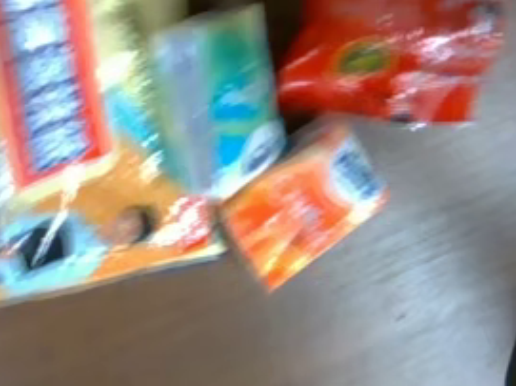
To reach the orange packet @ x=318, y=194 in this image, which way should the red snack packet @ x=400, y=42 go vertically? down
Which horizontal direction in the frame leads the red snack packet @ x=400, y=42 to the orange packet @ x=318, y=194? left
